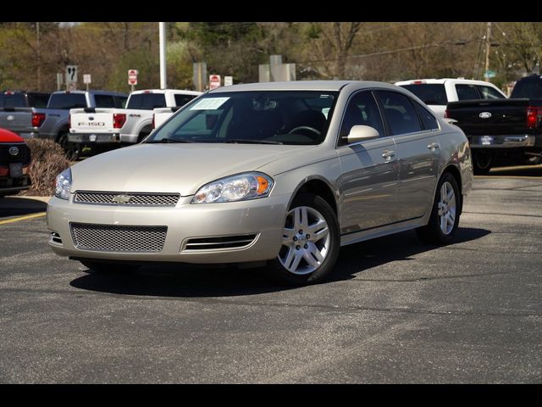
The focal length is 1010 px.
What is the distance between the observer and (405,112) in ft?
31.2

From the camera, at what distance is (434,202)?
377 inches

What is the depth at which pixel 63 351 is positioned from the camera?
564 centimetres

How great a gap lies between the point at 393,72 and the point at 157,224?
61.8 metres

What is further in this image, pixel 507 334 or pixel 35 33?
pixel 35 33

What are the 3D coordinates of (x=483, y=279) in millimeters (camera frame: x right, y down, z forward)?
(1670, 594, 7918)

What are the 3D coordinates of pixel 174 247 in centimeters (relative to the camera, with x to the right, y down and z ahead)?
(-68, 30, 706)

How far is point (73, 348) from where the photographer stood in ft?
18.8

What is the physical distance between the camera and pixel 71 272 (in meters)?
8.34

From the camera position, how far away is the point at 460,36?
6700 cm

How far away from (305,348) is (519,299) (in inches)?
83.1

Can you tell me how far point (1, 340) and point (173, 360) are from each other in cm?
117

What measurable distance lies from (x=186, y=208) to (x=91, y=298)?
3.17ft

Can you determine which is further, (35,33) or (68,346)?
(35,33)

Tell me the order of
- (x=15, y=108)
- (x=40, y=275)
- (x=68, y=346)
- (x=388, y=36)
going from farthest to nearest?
(x=388, y=36), (x=15, y=108), (x=40, y=275), (x=68, y=346)

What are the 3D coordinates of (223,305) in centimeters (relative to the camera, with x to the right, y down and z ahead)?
(-32, 70, 692)

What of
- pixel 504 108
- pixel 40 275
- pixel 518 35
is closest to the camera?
pixel 40 275

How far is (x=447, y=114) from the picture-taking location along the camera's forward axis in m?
18.9

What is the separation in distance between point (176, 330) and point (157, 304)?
2.70 feet

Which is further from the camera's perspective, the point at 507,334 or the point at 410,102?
the point at 410,102

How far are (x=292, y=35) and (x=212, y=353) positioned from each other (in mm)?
60632

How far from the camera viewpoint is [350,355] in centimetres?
552

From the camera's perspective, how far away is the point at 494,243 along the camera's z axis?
32.4ft
